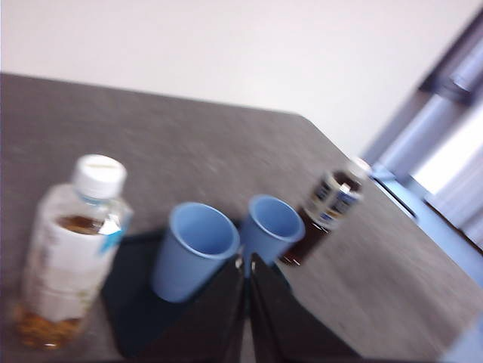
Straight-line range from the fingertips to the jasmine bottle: 188 mm.
